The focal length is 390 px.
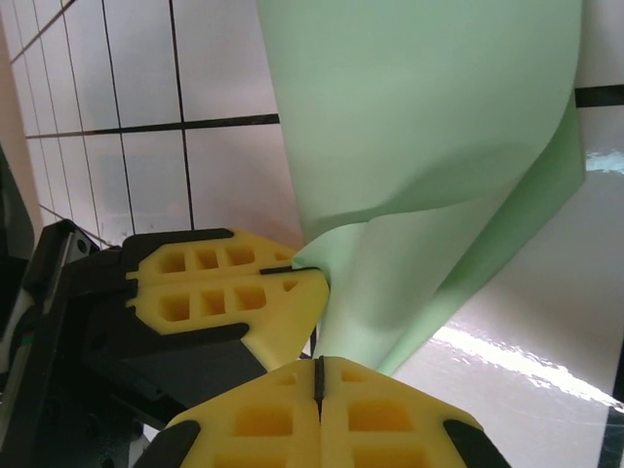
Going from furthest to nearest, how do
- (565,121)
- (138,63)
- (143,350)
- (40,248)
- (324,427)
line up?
(138,63) → (40,248) → (143,350) → (565,121) → (324,427)

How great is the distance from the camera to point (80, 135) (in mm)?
356

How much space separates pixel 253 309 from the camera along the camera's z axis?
0.12 meters

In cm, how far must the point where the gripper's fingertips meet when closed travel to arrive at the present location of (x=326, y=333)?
4.9

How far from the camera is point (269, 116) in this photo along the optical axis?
15.5 cm

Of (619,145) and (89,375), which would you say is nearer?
(619,145)

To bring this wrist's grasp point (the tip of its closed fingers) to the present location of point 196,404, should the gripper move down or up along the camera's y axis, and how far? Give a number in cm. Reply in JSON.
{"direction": "down", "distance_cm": 2.2}

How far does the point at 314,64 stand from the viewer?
0.434 ft

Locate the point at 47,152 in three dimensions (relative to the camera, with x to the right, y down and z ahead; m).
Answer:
(-0.332, -0.107, 0.479)

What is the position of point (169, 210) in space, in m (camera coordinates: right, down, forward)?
(-0.090, -0.018, 0.242)

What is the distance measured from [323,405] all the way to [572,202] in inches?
2.75

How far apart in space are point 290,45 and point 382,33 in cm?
4.1

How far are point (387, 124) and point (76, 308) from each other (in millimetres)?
113

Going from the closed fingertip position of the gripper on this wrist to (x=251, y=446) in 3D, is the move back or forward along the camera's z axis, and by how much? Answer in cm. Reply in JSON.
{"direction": "back", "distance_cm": 3.5}

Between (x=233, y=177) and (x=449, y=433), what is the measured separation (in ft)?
0.49

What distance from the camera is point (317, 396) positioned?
0.233 feet

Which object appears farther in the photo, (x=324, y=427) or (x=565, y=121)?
(x=565, y=121)

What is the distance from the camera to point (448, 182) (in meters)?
0.10

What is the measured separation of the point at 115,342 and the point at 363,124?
100mm

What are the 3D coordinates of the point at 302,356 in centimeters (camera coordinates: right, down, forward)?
(-0.4, 5.0, 16.4)

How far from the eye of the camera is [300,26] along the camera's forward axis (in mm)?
133

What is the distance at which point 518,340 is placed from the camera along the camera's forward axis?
100mm

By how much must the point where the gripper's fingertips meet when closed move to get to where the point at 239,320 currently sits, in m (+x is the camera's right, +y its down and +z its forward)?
(-0.024, -0.009, 0.025)

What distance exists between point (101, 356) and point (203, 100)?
0.421ft

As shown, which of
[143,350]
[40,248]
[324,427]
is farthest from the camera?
[40,248]

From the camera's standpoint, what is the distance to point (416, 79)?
0.11m
